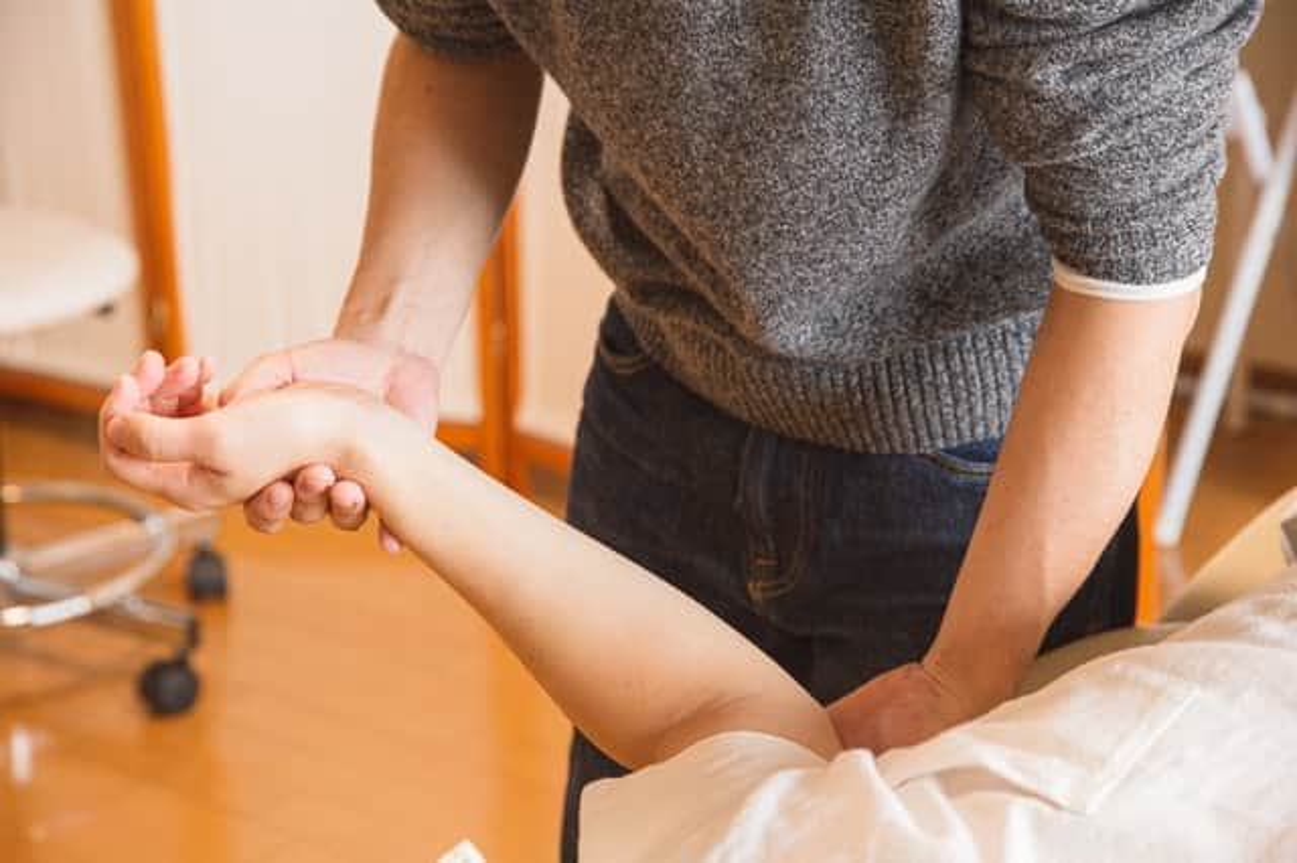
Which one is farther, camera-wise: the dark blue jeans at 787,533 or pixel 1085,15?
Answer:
The dark blue jeans at 787,533.
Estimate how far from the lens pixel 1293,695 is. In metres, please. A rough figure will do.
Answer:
1.5 meters.
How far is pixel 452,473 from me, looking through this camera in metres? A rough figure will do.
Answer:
1.8 meters.
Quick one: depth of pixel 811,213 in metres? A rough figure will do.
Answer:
1.8 meters.
